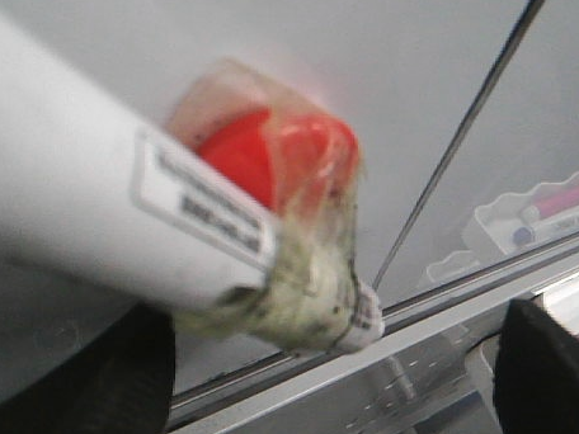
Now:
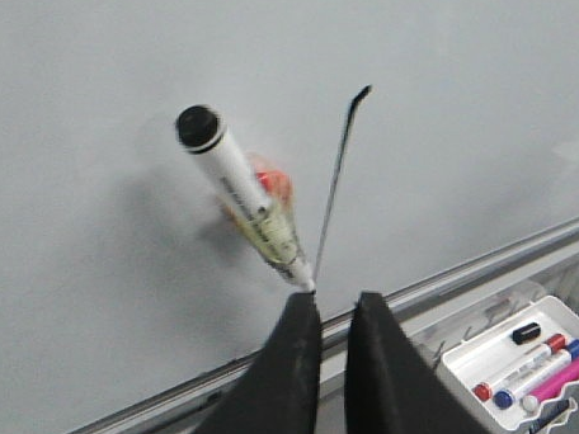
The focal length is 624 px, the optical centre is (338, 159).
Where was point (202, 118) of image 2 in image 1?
out of view
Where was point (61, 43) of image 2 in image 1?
out of view
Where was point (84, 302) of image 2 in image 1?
out of view
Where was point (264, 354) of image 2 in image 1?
on the gripper
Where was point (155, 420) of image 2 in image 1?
out of view
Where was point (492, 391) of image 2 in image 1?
out of view
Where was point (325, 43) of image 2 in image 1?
out of view
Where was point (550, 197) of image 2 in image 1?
out of view
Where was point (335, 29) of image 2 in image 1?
out of view
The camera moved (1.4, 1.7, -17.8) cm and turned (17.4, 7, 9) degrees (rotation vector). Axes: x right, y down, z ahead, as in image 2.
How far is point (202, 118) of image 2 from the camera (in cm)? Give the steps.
In image 1: out of view, so can't triangulate
Depth by eye ≈ 20.4 cm
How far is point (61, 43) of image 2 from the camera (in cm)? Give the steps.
In image 1: out of view, so can't triangulate
Depth by eye ≈ 17.8 cm
